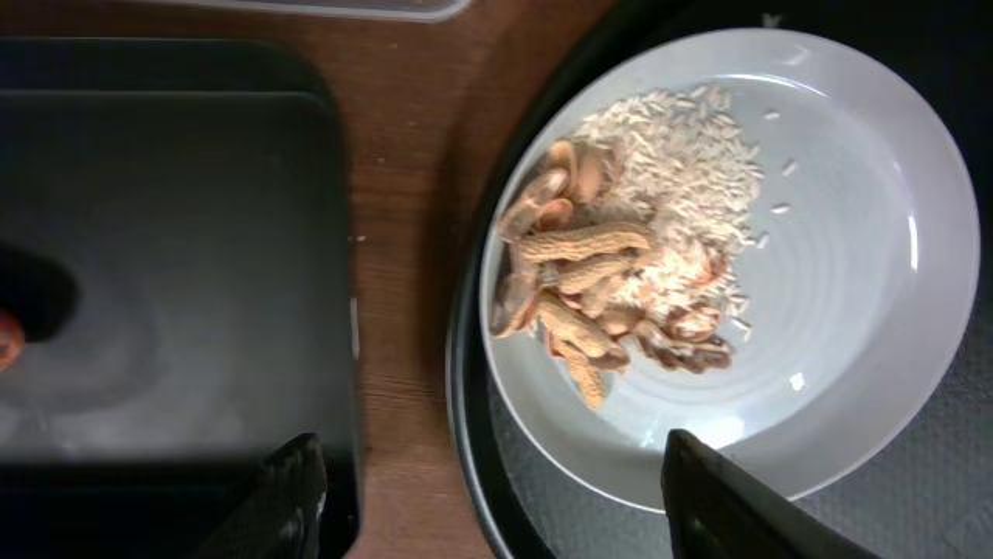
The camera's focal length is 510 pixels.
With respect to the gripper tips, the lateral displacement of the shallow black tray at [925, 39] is 16.5 cm to the right.
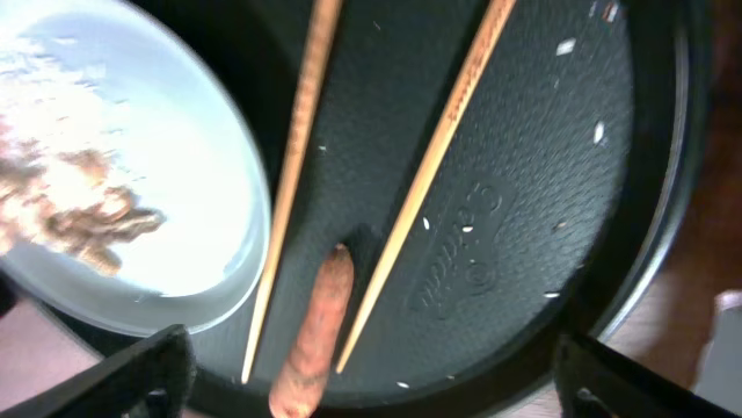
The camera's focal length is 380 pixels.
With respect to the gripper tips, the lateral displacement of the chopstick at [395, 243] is 1.4 cm to the right.
